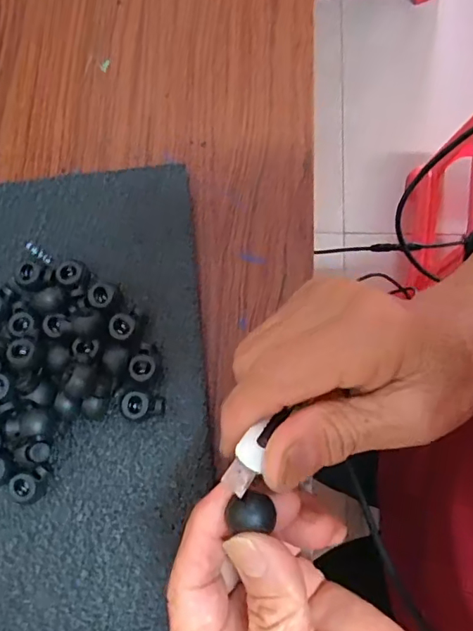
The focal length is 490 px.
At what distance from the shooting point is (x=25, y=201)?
28.9cm

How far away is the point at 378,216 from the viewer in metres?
0.829

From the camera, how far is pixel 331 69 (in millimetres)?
990

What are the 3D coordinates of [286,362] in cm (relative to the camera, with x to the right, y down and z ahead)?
(1.8, 1.7, 17.5)

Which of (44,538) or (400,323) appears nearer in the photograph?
(400,323)

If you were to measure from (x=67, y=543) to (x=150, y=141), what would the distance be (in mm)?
233

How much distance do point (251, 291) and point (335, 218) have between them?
59.8cm

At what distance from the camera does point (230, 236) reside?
28.6 centimetres

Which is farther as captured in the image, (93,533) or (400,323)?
(93,533)

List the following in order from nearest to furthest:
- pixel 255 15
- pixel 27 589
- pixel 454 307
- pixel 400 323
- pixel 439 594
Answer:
pixel 400 323
pixel 454 307
pixel 27 589
pixel 439 594
pixel 255 15

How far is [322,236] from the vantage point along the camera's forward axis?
834mm

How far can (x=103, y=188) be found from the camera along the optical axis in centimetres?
28.6

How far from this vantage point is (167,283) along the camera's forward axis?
0.904ft

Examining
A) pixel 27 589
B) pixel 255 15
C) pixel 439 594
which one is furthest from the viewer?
pixel 255 15

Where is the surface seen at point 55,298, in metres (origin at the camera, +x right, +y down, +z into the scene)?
(-0.096, -0.009, 0.258)

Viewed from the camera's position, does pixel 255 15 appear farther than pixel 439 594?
Yes

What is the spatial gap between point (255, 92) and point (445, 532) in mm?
285

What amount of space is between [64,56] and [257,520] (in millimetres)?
307

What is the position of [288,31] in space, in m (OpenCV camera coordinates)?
(0.034, -0.183, 0.316)

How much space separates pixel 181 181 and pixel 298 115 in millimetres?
86

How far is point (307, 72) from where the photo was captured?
1.016ft

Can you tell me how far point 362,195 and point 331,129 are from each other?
13.9 centimetres

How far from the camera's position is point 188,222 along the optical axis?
28.5cm
